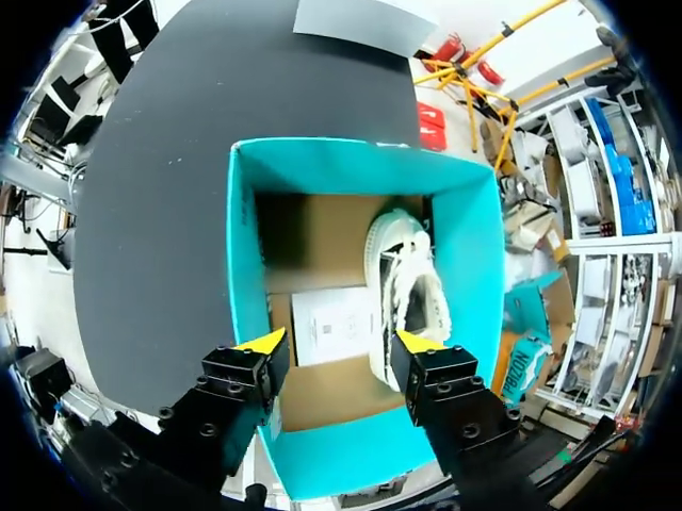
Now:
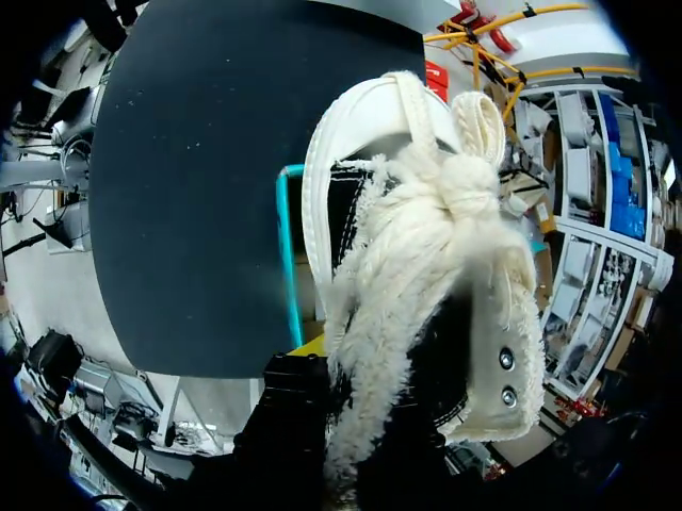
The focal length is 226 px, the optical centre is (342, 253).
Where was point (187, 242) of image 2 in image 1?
[160, 262]
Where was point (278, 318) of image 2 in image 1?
hidden
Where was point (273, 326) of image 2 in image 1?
hidden
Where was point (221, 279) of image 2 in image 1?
[192, 308]
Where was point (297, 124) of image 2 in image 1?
hidden
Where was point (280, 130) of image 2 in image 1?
hidden
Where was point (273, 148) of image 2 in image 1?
hidden
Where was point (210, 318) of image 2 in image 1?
[180, 354]
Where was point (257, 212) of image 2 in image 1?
hidden
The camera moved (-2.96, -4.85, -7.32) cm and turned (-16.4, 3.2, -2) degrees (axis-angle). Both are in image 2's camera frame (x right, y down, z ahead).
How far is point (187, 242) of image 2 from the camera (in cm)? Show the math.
Match in image 1: (160, 262)
Lens distortion: too large to triangulate
Estimated depth ≈ 30.6 cm
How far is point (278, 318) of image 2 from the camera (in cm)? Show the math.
Match in image 1: hidden, so can't triangulate
Estimated depth ≈ 39.3 cm
